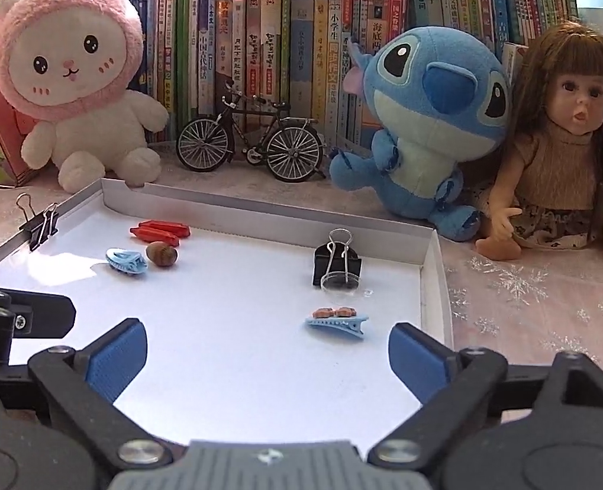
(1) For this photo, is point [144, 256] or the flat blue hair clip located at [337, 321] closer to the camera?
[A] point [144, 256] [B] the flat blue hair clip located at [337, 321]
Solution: B
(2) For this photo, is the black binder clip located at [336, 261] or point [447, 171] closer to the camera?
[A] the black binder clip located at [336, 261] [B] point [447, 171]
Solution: A
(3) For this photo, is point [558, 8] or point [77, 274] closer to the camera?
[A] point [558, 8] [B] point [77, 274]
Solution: B
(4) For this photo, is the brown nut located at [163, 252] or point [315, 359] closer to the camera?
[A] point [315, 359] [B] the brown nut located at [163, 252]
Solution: A
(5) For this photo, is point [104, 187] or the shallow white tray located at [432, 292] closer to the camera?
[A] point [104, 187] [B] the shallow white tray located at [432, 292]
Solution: B
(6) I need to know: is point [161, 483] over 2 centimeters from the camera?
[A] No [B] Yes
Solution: B
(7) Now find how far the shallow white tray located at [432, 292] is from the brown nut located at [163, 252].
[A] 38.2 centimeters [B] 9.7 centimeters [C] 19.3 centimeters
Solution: C
